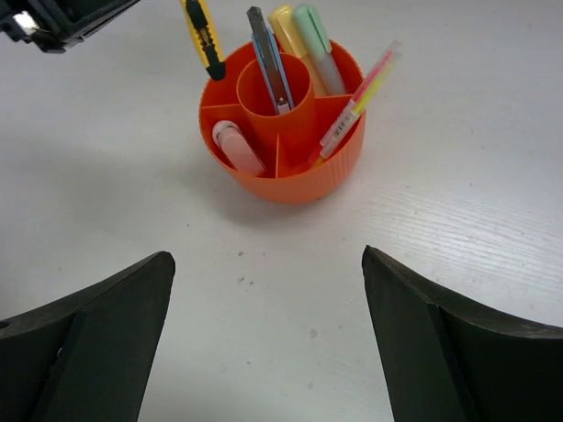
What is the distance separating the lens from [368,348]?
331 mm

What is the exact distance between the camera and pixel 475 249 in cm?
33.9

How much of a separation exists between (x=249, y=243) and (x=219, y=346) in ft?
0.349

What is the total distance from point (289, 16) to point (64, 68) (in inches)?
14.71

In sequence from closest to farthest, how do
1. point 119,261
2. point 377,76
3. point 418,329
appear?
1. point 418,329
2. point 377,76
3. point 119,261

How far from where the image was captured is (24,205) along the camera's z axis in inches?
17.79

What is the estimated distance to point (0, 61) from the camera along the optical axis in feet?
1.762

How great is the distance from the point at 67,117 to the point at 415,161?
444mm

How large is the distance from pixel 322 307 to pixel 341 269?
0.041m

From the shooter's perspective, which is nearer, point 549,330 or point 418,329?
point 549,330

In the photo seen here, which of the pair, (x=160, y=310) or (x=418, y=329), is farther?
(x=160, y=310)

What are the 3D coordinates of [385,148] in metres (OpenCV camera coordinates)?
(0.110, -0.066, 0.384)

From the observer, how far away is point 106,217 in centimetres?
42.3

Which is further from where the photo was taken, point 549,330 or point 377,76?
point 377,76

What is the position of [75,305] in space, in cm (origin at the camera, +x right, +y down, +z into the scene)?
(-5.1, 2.3, 8.9)

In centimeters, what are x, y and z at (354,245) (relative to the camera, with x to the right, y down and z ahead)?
(7.3, 3.4, 36.0)

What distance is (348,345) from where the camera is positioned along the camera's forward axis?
33.5 centimetres

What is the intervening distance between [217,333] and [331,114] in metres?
0.237

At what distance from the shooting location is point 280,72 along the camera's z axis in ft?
0.992

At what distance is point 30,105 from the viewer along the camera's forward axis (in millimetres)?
499

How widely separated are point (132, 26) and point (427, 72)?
0.401 metres

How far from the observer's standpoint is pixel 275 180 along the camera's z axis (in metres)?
0.295

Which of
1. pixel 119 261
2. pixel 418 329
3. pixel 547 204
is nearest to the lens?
pixel 418 329
